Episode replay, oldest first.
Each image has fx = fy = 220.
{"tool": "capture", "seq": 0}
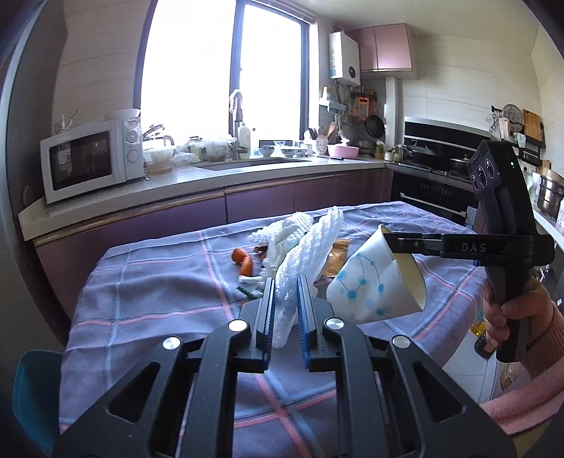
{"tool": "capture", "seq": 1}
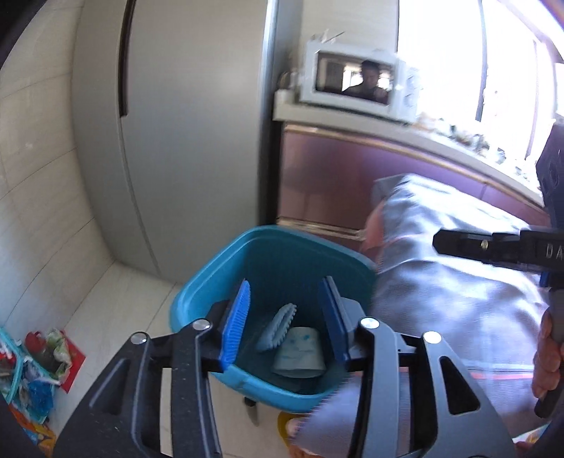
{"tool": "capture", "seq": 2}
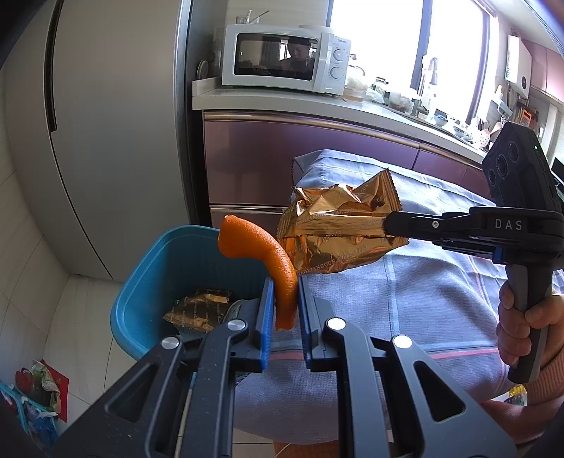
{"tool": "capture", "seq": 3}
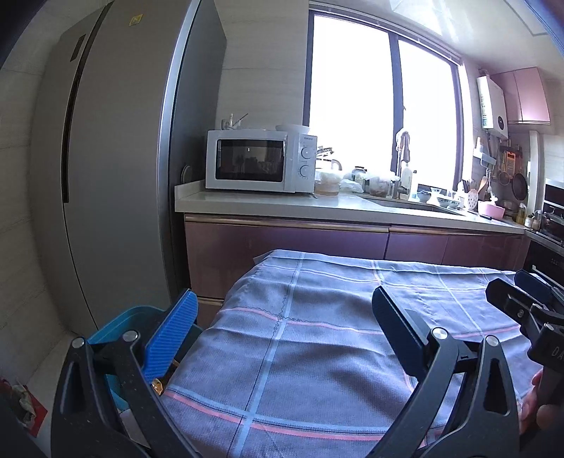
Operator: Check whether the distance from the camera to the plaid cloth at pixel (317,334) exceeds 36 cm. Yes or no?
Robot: No
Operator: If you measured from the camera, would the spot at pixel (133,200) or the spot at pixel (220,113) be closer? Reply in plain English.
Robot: The spot at pixel (133,200) is closest.
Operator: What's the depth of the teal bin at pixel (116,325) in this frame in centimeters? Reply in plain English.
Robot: It's about 26.9 cm away.
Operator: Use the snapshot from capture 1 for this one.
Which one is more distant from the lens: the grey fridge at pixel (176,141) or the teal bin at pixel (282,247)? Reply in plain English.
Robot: The grey fridge is farther.
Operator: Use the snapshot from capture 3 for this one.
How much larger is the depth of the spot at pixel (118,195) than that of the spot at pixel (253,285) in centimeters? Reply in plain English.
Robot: The spot at pixel (118,195) is 18.9 cm farther back.
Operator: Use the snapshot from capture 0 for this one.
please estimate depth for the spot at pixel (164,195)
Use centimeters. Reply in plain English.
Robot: It's 59.5 cm away.
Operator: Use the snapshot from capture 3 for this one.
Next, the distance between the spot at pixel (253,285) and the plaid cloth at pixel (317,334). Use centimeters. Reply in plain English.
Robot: I get 13.9 cm.
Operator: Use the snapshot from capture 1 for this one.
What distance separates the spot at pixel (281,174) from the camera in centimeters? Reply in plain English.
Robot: The depth is 63.6 cm.
